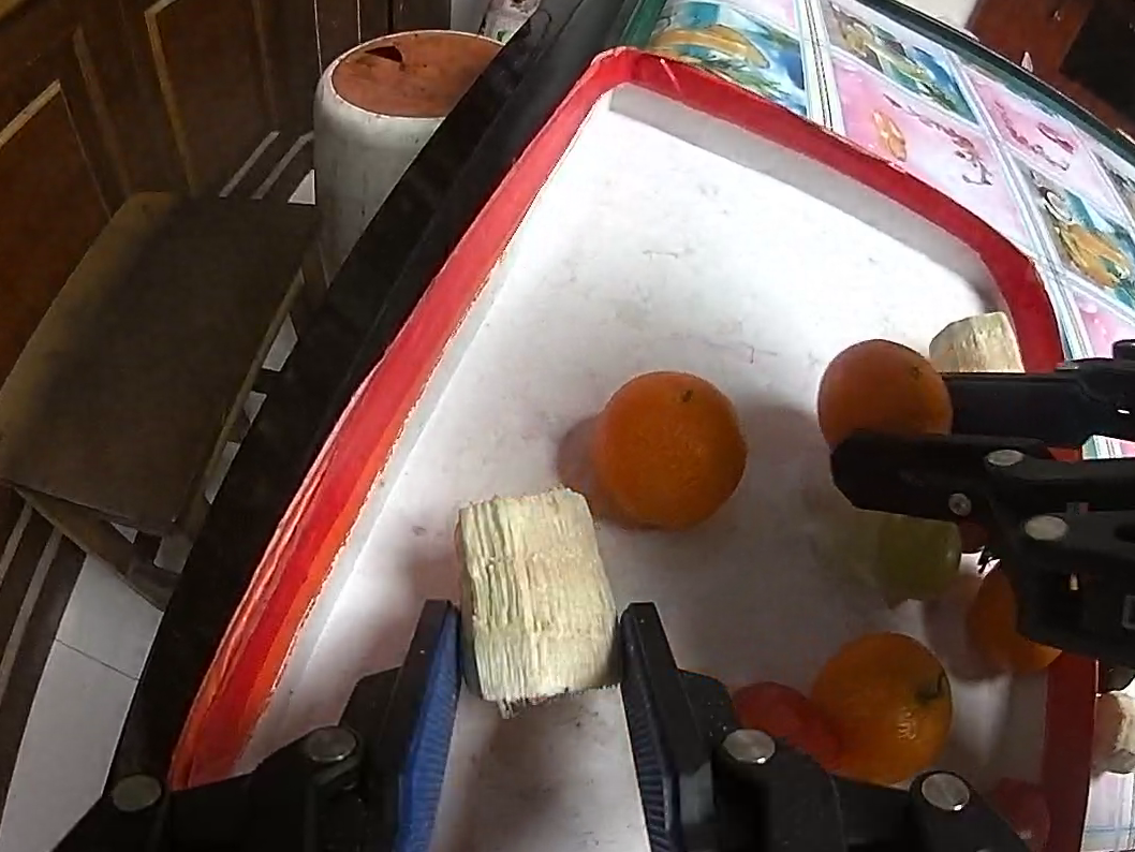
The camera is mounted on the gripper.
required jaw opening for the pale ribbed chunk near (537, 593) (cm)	2.6
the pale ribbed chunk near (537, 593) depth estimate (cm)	10.7
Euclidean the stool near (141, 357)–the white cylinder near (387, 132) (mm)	326
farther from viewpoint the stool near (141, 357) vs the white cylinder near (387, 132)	white cylinder
